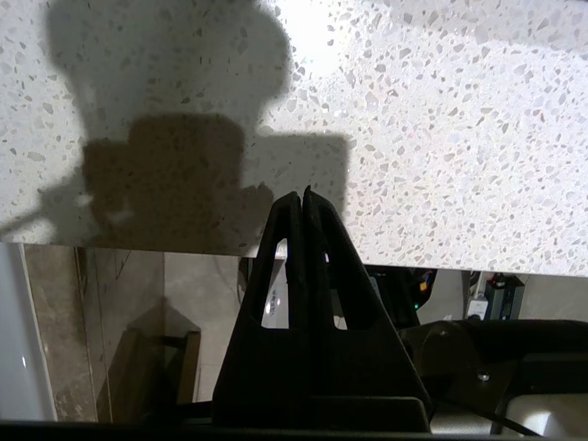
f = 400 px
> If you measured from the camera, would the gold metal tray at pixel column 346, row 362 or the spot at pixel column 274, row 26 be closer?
gold metal tray not found
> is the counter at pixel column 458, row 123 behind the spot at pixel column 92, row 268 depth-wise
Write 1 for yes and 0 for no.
0
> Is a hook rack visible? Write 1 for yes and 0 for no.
0
